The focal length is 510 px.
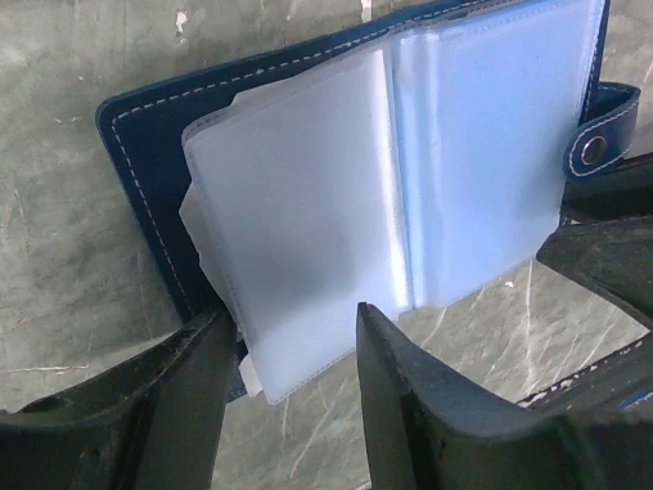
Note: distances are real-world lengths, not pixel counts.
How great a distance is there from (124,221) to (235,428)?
0.304 feet

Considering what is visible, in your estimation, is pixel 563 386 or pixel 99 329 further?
pixel 563 386

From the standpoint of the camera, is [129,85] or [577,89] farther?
[577,89]

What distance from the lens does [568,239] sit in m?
0.160

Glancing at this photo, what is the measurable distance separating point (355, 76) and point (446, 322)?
12.0 centimetres

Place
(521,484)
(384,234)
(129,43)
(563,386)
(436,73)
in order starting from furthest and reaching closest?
(563,386) > (384,234) > (436,73) > (129,43) > (521,484)

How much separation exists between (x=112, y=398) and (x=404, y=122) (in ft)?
0.329

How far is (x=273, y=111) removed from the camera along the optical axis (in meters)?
0.114

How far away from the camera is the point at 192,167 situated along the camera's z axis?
0.109 metres

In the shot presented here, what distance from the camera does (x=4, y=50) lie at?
0.322 feet

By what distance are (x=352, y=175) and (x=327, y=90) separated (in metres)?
0.025

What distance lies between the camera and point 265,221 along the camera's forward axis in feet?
0.414

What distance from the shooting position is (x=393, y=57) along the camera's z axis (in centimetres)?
12.9

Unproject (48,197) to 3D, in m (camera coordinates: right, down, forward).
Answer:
(-0.065, -0.011, 0.115)

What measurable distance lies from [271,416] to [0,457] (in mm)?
152

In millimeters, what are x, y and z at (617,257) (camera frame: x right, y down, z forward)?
(88, 4, 154)

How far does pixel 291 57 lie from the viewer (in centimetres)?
11.9

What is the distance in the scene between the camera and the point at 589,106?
0.170 m

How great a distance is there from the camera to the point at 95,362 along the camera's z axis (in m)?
0.141

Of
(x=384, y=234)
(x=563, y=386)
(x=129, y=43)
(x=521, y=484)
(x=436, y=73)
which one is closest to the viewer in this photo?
(x=521, y=484)

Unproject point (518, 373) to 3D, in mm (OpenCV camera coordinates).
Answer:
(99, 66, 260)

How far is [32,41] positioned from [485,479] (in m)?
0.111

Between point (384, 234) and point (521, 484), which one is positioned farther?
point (384, 234)
